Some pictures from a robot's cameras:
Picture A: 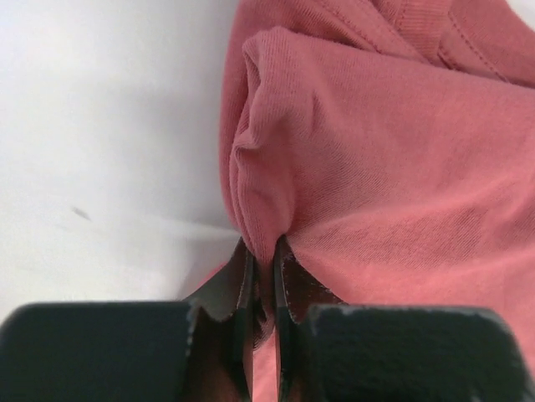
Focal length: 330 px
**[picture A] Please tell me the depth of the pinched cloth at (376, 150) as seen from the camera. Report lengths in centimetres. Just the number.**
13.1

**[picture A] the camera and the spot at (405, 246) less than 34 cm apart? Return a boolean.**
true

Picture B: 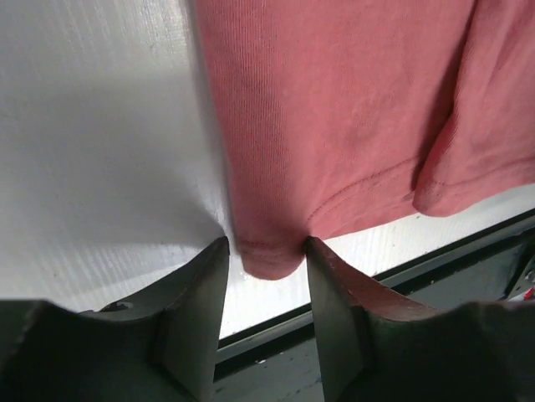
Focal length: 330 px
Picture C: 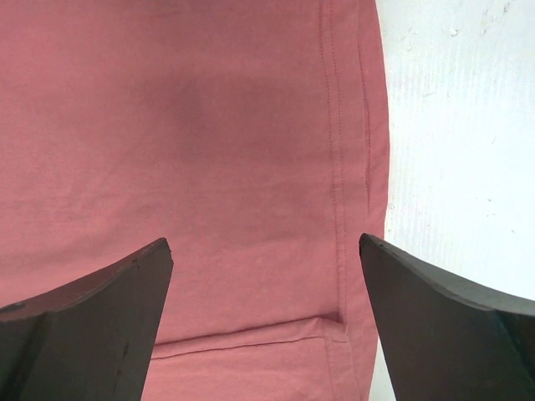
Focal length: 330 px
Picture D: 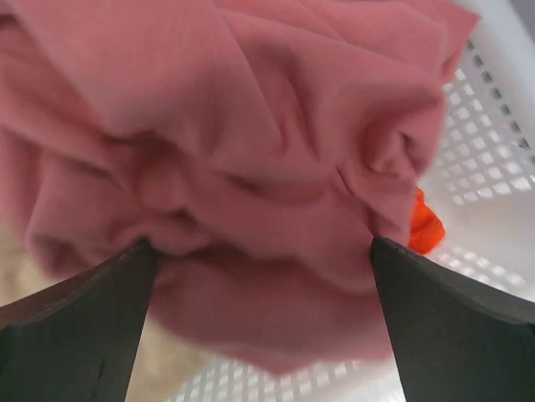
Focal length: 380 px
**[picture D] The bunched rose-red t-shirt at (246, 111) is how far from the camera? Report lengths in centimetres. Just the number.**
11.6

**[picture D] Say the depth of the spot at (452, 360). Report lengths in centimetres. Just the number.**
8.7

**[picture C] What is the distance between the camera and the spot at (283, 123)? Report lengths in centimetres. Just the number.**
20.1

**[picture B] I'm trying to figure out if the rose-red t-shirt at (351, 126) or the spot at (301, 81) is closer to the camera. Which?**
spot at (301, 81)

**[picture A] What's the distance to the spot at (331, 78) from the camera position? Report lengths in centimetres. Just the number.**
11.9

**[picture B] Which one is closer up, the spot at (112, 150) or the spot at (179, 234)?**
spot at (112, 150)

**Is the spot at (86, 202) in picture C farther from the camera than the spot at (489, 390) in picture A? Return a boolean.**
true

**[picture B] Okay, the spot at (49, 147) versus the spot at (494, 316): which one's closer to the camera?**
spot at (494, 316)

